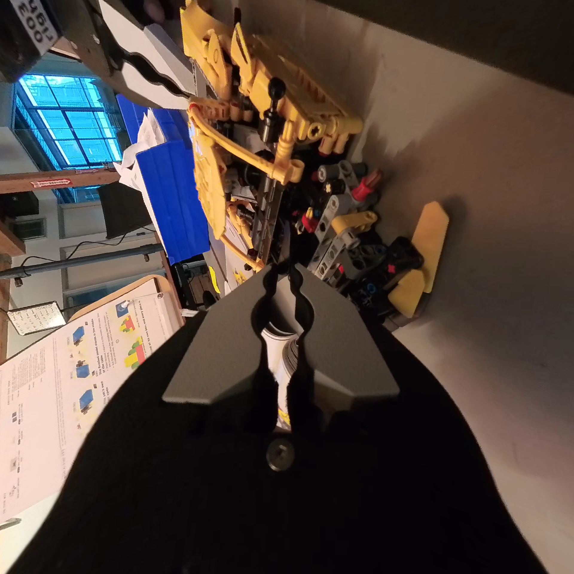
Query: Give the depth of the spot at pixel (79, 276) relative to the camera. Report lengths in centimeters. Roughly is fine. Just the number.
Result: 414
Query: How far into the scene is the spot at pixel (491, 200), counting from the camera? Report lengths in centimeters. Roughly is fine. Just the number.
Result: 8
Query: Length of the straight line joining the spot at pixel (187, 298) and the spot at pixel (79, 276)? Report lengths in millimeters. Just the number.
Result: 3451
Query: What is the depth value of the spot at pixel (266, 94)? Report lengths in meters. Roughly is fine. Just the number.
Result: 0.12
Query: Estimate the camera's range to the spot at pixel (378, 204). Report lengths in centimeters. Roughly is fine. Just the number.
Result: 12
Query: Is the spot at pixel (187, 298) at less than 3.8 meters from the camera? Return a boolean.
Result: true
